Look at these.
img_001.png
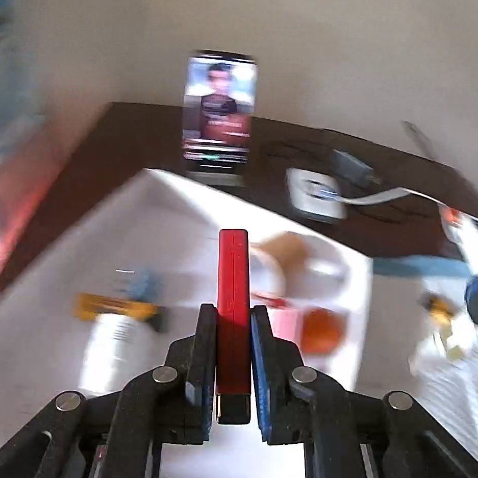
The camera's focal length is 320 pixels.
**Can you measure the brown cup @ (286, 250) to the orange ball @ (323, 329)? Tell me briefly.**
Just about 75 mm.

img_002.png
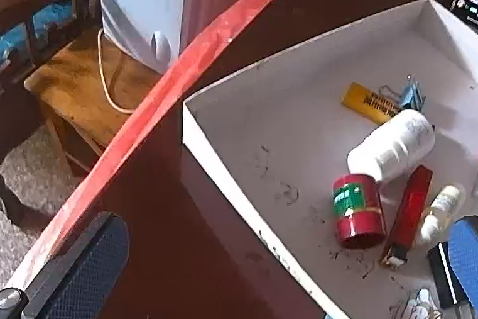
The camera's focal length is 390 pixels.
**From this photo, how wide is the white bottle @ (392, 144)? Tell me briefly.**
38 mm

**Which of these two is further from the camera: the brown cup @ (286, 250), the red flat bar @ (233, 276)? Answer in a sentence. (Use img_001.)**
The brown cup is the more distant one.

